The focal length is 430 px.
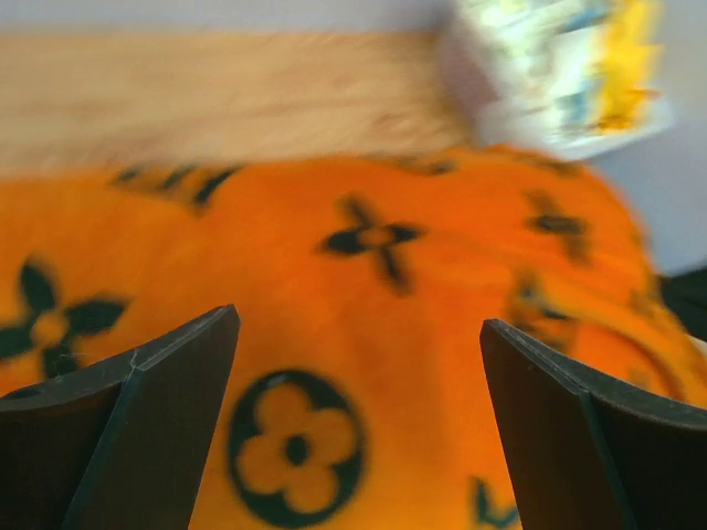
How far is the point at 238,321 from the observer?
152 mm

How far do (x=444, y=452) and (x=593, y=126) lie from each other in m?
0.535

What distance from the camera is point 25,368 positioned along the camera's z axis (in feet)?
0.471

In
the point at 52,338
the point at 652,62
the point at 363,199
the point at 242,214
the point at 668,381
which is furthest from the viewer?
the point at 652,62

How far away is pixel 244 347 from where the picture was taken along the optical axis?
167 millimetres

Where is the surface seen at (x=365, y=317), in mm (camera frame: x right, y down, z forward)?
(2, 21, 187)

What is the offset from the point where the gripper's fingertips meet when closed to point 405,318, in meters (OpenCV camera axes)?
(0.021, 0.004, 0.044)

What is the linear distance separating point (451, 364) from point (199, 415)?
11.6 cm

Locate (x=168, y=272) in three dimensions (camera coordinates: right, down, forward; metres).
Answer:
(-0.075, 0.001, 0.167)

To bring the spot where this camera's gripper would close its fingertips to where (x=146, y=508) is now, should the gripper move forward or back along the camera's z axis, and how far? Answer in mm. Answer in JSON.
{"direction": "back", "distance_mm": 60}

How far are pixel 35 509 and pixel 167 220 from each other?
13.0cm

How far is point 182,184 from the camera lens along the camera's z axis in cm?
18.9

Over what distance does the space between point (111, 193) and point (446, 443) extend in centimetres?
17.9

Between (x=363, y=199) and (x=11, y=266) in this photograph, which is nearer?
(x=11, y=266)

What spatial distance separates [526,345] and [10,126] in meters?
0.421

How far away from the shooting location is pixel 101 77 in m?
0.392

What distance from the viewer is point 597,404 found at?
0.253 feet

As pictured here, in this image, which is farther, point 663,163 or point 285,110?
point 663,163

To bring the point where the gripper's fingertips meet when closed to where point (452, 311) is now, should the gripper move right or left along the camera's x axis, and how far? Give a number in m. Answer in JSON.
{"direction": "right", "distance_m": 0.044}

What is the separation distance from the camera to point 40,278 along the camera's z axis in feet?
0.511

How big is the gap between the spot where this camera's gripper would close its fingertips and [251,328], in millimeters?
47

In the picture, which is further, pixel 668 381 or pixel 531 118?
pixel 531 118

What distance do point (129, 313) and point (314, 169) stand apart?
0.105 meters

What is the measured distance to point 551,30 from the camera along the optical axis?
0.531 meters

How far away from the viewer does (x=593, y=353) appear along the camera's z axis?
240 mm

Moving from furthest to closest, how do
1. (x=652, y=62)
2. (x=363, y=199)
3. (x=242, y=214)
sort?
(x=652, y=62), (x=363, y=199), (x=242, y=214)

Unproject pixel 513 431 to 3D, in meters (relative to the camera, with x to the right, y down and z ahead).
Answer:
(0.041, 0.044, 0.116)
